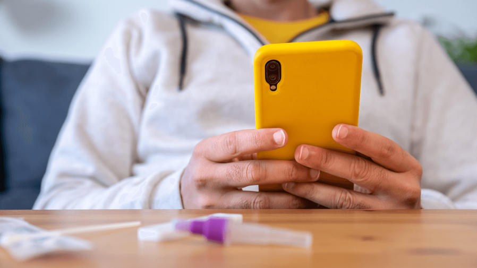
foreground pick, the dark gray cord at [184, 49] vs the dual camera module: The dual camera module
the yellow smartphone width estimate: 8 cm
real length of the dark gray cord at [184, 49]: 10 cm
